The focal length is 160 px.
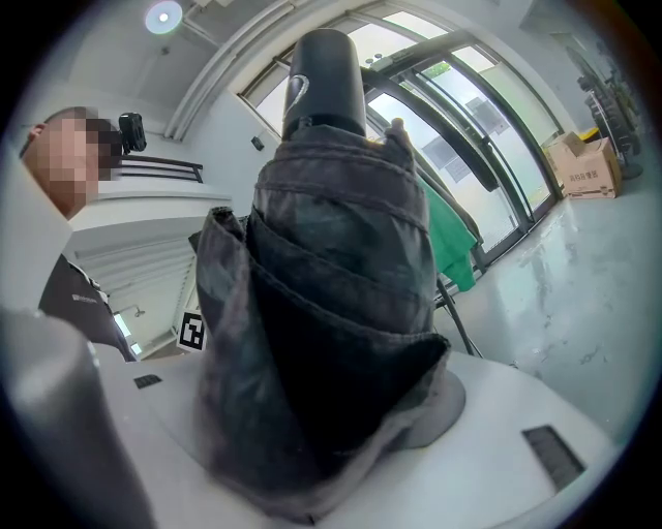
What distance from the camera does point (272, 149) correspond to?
1.575 m

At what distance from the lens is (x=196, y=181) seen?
1.809 m

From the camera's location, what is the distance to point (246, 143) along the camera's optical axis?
1.637 m

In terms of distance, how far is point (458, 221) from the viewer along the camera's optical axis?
547 millimetres

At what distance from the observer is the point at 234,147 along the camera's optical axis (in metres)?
1.699

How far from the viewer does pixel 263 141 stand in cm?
157.4

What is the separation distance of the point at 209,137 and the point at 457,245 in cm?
349.8

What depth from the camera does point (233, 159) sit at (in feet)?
5.742

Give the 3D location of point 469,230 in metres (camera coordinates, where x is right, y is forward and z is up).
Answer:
(0.619, 0.562, 0.139)

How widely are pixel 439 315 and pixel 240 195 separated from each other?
2.755m

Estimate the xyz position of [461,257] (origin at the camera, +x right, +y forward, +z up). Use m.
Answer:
(0.559, 0.555, 0.017)

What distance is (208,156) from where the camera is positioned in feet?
6.129

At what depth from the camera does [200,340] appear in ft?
0.606

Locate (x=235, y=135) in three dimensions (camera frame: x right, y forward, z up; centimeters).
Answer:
(-137.7, 165.9, 180.6)

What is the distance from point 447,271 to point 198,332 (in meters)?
0.833
